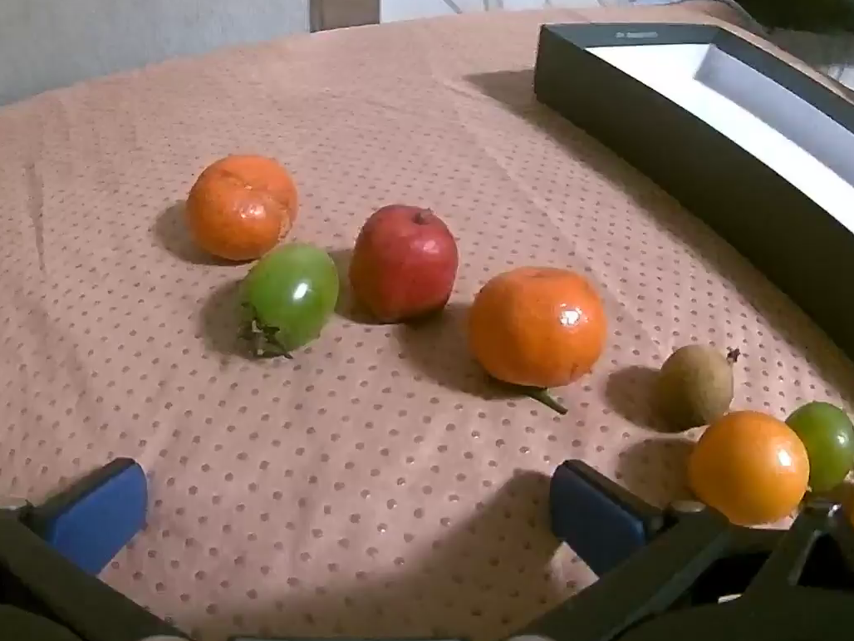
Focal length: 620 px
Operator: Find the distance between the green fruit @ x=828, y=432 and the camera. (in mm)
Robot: 134 mm
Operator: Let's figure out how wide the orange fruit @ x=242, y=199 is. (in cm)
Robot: 3.8 cm
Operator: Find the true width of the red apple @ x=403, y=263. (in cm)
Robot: 3.2 cm
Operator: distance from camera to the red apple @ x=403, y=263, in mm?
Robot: 182 mm
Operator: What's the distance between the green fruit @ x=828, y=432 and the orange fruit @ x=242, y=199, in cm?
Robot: 19.8 cm
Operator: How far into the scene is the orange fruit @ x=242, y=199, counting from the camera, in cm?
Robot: 20.4 cm
